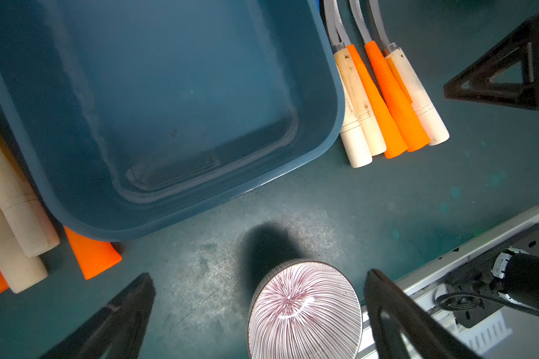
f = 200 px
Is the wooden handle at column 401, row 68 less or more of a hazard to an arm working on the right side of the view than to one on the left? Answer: more
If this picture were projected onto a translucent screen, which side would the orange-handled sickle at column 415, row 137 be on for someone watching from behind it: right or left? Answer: left
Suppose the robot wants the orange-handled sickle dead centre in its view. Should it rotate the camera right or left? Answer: right
